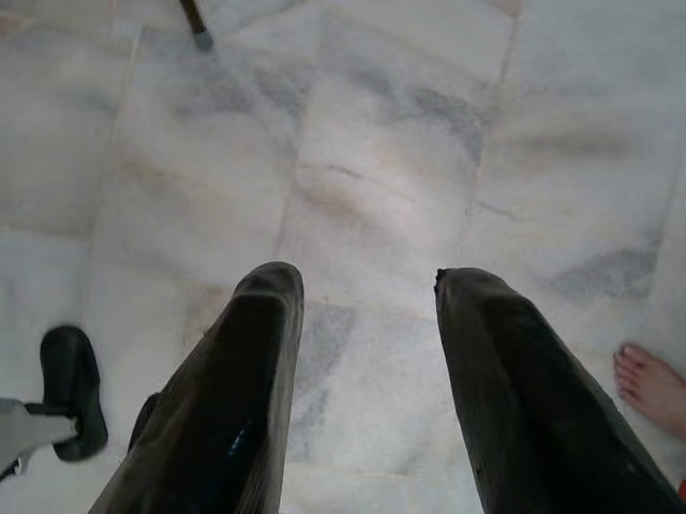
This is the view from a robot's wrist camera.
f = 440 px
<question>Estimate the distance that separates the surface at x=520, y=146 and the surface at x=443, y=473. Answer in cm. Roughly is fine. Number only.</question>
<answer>51</answer>
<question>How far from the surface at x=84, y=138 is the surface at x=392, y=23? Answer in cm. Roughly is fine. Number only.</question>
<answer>49</answer>
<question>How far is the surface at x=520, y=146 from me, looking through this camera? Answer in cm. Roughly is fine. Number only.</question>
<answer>67</answer>
